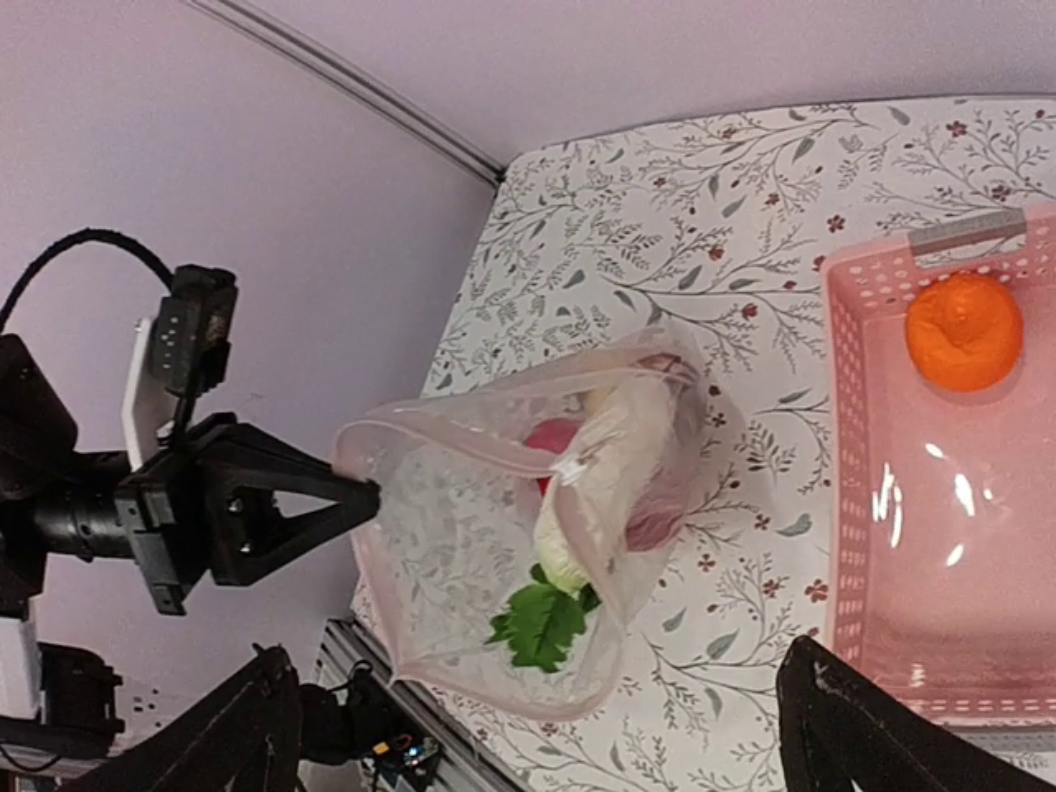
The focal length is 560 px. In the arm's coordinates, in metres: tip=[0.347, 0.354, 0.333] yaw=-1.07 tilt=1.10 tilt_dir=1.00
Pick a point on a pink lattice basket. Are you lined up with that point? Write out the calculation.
Pink lattice basket: at (944, 543)
Going straight down, the gripper lands at: (867, 623)
Gap right in the picture ≈ 0.060 m
Gap up in the picture ≈ 0.040 m
Picture right, in the arm's axes = (cos(yaw), sin(yaw)) = (cos(-1.07), sin(-1.07)) = (0.480, -0.877)
Picture up, in the arm's axes = (-sin(yaw), cos(yaw)) = (0.877, 0.480)
Move = gap right × picture right + gap up × picture up = 0.060 × (0.480, -0.877) + 0.040 × (0.877, 0.480) = (0.064, -0.033) m
Goal = tip + move = (0.347, 0.354) + (0.064, -0.033) = (0.411, 0.321) m
Distance to move = √(0.064² + (-0.033)²) = 0.072 m
Lined up (within 0.02 m)? 0.072 ≥ 0.02, so no
